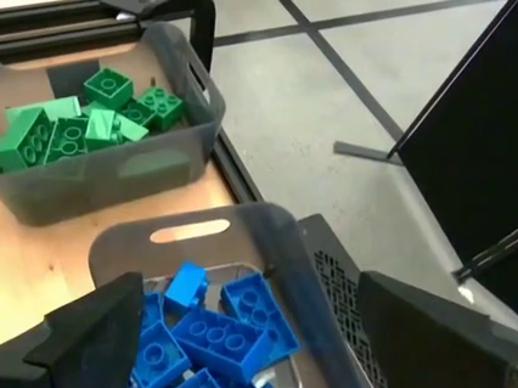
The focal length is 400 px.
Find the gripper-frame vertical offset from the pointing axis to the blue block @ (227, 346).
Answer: Down 110 millimeters
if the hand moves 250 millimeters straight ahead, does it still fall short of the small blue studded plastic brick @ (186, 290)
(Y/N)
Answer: N
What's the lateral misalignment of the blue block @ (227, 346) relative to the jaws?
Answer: Left 5 millimeters
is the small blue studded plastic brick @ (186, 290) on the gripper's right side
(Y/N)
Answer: N
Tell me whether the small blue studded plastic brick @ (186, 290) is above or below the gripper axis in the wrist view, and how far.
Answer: Down 91 millimeters
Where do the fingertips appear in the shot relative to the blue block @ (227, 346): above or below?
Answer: Above
